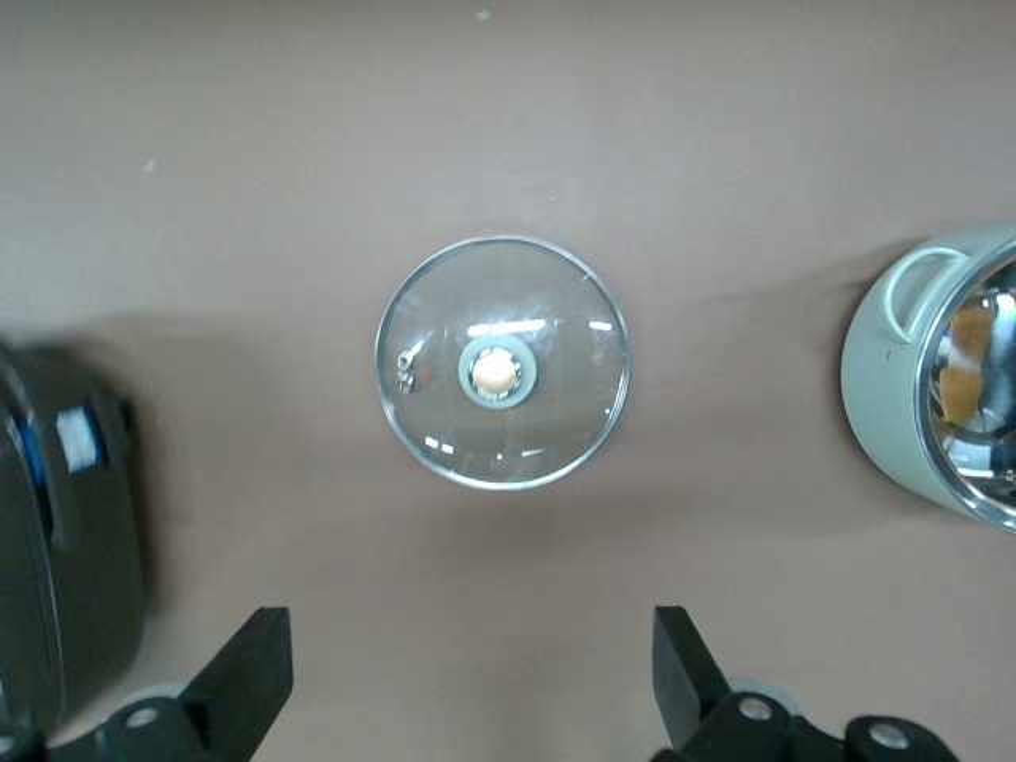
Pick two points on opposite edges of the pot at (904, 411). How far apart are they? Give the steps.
Physical span ≈ 20.2 cm
Opposite edges: (927, 242), (927, 499)
Span in the image = 499 - 242 = 257 px
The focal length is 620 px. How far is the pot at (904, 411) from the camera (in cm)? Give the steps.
Distance from the camera = focal length · physical span / span in the image = 620 · 20.2 / 257 = 48.7 cm
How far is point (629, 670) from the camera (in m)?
0.618
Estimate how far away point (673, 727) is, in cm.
13.3
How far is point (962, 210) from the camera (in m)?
0.542
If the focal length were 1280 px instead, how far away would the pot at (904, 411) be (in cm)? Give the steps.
Distance from the camera = focal length · physical span / span in the image = 1280 · 20.2 / 257 = 100.6 cm
